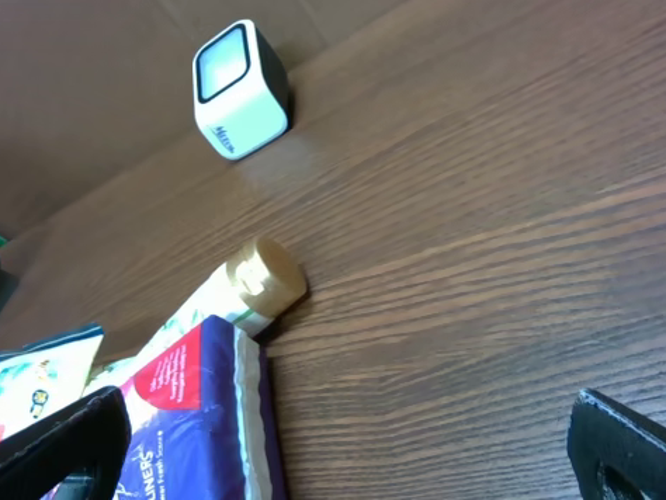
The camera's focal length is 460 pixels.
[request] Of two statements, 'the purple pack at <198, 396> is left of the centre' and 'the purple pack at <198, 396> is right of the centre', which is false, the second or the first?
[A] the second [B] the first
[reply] [A]
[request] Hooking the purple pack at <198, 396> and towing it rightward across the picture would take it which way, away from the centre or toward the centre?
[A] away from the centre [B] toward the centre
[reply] [B]
